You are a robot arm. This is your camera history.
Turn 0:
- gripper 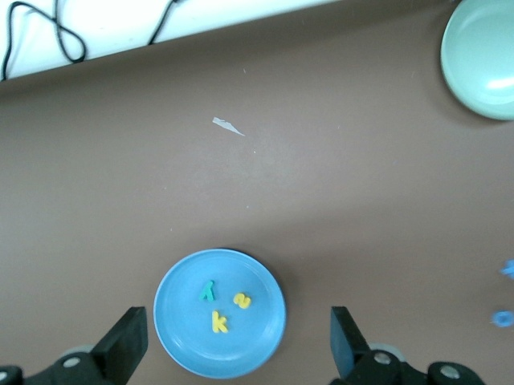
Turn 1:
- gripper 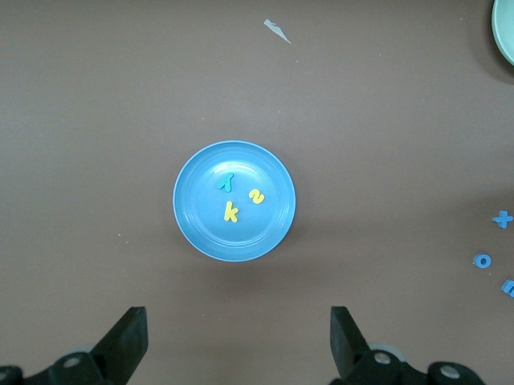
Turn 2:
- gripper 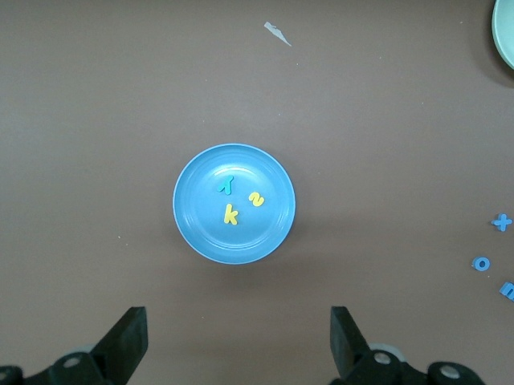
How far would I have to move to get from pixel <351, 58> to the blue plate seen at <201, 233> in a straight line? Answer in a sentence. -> distance from pixel <351, 58> to the blue plate seen at <201, 233> is roughly 37.6 cm
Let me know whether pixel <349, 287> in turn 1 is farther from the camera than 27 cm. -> Yes.
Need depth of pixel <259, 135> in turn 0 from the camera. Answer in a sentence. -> The distance between the lens and pixel <259, 135> in turn 0 is 48.1 cm.
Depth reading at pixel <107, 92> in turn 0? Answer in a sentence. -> The distance from the camera to pixel <107, 92> in turn 0 is 48.4 cm.
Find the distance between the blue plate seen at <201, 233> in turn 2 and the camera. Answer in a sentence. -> From where the picture was taken, the blue plate seen at <201, 233> in turn 2 is about 52.1 cm away.
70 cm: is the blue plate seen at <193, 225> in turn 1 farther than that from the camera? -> No.
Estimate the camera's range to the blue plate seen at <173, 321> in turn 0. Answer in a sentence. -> Along the camera's viewing axis, the blue plate seen at <173, 321> in turn 0 is 47.7 cm out.
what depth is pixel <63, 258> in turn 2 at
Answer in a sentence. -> Pixel <63, 258> in turn 2 is at a depth of 53.9 cm.
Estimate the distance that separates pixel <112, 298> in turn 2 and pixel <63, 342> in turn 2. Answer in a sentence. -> Between pixel <112, 298> in turn 2 and pixel <63, 342> in turn 2, the distance is 12.5 cm.
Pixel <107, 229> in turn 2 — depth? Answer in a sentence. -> From where the picture was taken, pixel <107, 229> in turn 2 is about 53.3 cm away.
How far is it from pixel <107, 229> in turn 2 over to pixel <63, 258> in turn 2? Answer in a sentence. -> Pixel <63, 258> in turn 2 lies at a distance from pixel <107, 229> in turn 2 of about 9.6 cm.
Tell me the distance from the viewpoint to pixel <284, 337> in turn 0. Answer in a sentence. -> The camera is separated from pixel <284, 337> in turn 0 by 48.7 cm.
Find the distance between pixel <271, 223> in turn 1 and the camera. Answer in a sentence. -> Pixel <271, 223> in turn 1 has a depth from the camera of 52.0 cm.
